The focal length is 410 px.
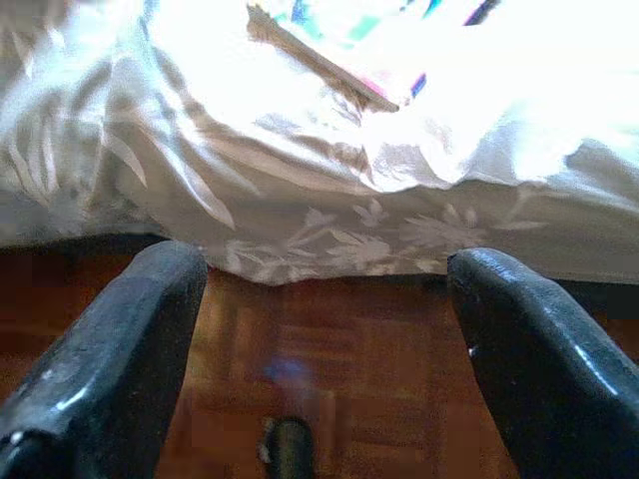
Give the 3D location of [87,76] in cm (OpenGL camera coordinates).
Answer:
(-19.4, 13.6, -33.5)

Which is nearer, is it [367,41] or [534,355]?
[534,355]

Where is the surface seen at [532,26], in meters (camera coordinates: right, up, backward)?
(0.189, 0.187, -0.351)

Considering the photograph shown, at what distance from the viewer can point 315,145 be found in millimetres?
334

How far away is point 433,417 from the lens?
0.694 metres

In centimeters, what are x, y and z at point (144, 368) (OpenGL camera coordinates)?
(-2.8, -2.1, -6.4)

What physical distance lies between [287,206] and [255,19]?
164 millimetres

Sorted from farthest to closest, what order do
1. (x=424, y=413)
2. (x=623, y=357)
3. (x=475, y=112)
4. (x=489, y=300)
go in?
(x=424, y=413) → (x=475, y=112) → (x=489, y=300) → (x=623, y=357)

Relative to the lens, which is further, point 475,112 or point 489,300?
point 475,112

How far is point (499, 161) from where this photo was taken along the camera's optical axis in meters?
0.328

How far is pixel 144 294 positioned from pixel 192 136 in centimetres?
29.4

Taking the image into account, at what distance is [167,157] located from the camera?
13.31 inches

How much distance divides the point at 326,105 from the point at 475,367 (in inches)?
11.17

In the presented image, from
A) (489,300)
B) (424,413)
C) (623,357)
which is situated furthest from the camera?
(424,413)

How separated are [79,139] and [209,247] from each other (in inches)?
6.23

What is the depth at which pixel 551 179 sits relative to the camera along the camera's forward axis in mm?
328

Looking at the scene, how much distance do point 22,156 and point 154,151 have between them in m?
0.117

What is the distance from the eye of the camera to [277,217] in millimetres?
379

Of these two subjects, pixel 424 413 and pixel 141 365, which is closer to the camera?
pixel 141 365

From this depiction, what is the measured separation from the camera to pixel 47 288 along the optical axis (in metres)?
0.815

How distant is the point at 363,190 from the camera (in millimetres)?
341

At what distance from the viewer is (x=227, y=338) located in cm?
72.2

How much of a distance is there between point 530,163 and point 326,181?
0.169m
